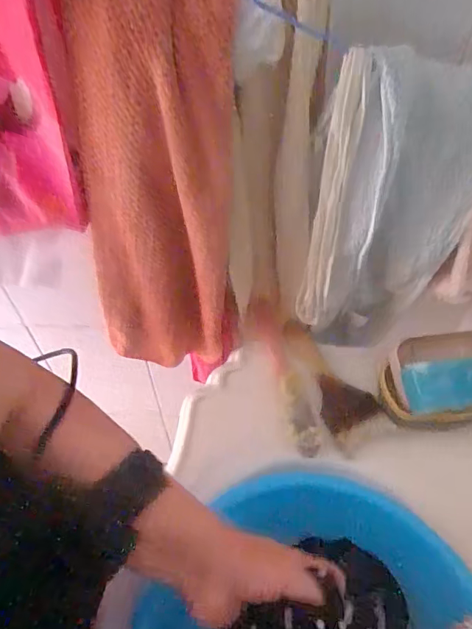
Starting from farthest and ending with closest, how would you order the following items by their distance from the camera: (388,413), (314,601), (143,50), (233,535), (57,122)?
(388,413) → (57,122) → (143,50) → (233,535) → (314,601)

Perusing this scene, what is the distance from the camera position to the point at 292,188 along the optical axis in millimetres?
520

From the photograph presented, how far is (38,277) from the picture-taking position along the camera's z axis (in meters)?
0.55

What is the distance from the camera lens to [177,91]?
0.38 m

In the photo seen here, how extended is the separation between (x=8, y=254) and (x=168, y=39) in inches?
11.98

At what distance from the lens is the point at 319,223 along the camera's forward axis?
1.614 ft

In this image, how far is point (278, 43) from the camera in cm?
36.0

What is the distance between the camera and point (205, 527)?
310mm

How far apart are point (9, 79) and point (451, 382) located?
0.52 metres

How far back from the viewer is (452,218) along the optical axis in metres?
0.45

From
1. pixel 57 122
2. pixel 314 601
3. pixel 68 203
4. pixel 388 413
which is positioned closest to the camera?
pixel 314 601

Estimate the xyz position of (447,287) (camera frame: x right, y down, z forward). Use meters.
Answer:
(0.239, -0.027, 0.514)

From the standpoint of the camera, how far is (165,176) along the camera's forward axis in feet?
1.40

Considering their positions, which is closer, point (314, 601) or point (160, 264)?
point (314, 601)

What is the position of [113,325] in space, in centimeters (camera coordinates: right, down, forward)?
(-15.7, 1.8, 58.6)

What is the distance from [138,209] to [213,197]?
7.4 centimetres

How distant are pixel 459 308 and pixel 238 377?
294mm

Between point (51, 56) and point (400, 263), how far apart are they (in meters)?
0.37

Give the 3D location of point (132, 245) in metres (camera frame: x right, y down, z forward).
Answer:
(-0.109, -0.070, 0.496)

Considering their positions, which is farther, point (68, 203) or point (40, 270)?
point (40, 270)

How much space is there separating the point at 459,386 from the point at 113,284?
1.375 ft

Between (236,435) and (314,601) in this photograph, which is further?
(236,435)

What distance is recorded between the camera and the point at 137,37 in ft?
1.18
